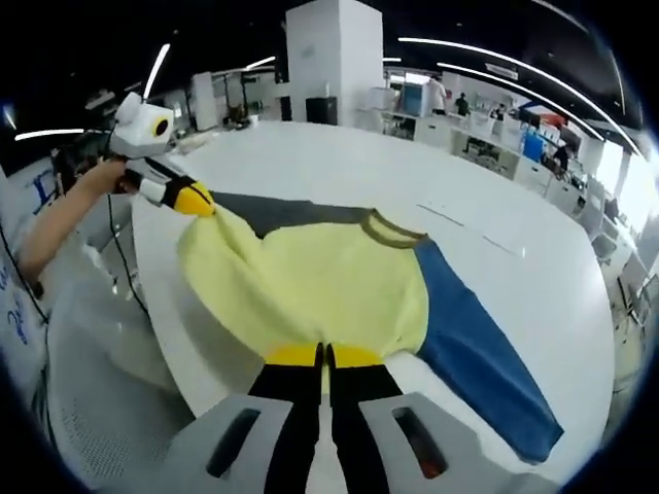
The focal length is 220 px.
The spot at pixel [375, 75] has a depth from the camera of 238.4 cm.
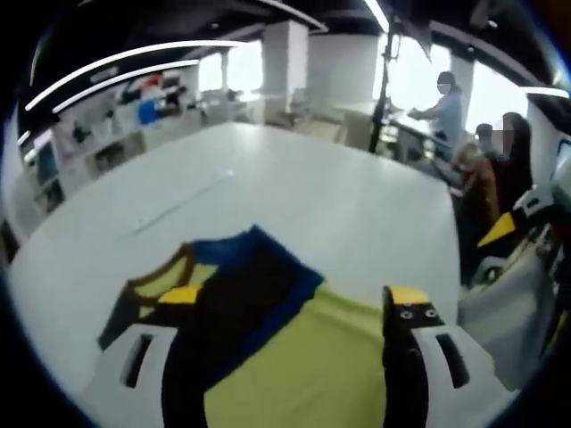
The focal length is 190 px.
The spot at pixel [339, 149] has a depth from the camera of 66.9 cm.
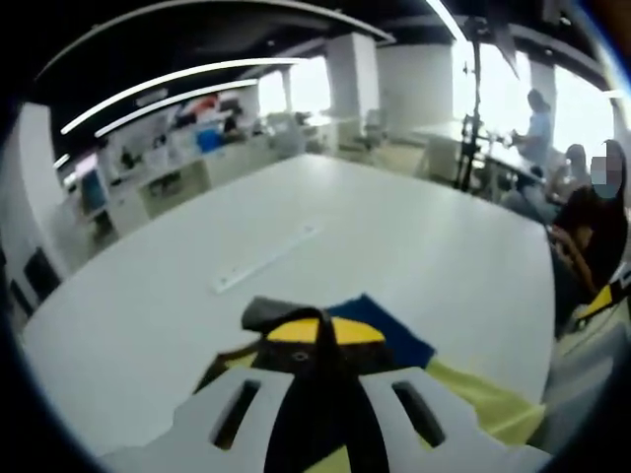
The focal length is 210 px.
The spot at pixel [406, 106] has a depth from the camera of 379.9 cm.
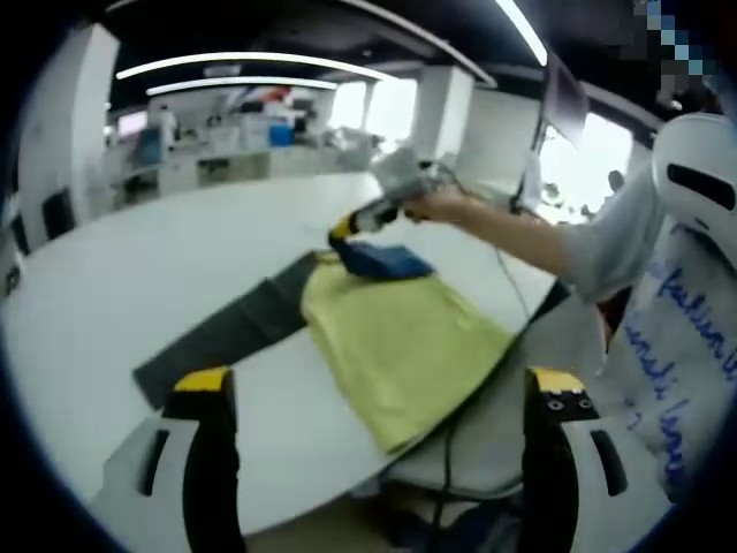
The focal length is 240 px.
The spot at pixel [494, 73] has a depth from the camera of 328.1 cm.
